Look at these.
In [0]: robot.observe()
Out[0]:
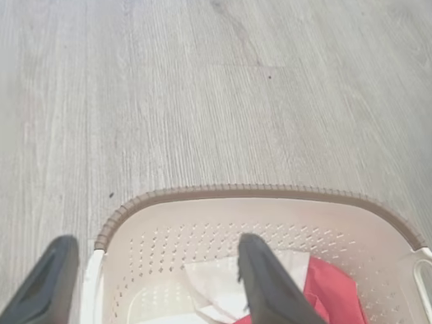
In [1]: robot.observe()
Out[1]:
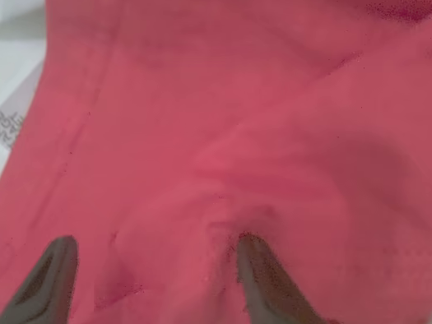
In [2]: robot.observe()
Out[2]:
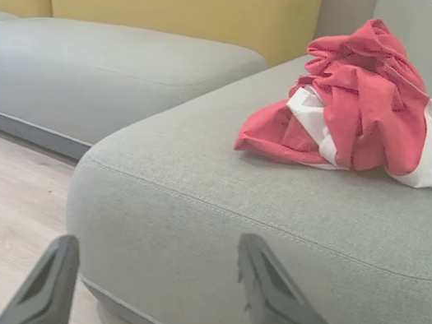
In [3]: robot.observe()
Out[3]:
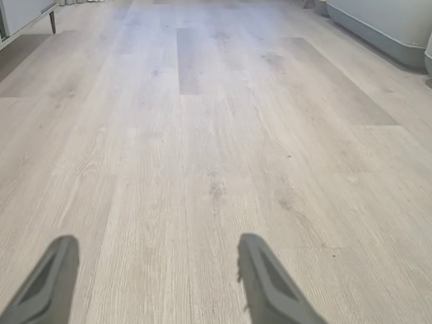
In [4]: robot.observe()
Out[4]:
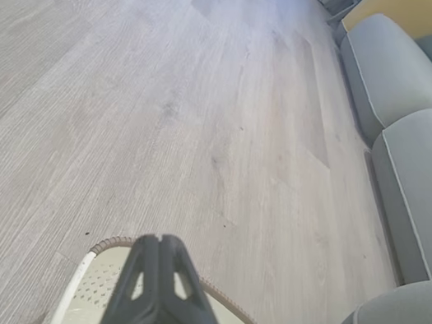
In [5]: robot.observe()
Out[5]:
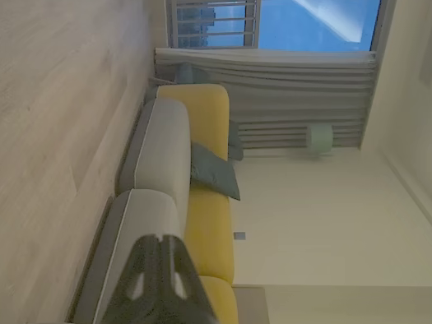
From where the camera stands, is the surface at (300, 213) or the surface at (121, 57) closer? the surface at (121, 57)
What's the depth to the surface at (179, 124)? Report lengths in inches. 106.7 in
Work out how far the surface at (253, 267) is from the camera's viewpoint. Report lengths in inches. 111.8 in
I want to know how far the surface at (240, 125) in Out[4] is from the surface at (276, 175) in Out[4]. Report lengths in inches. 7.3 in
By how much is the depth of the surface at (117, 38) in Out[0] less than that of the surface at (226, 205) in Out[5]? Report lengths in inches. 88.6 in
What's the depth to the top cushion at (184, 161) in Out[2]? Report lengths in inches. 22.6 in
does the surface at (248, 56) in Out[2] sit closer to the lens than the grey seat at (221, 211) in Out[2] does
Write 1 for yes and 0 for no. 0
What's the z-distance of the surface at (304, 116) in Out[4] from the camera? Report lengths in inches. 66.3 in
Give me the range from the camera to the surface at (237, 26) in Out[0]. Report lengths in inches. 30.5 in
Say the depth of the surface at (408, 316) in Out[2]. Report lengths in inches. 16.8 in
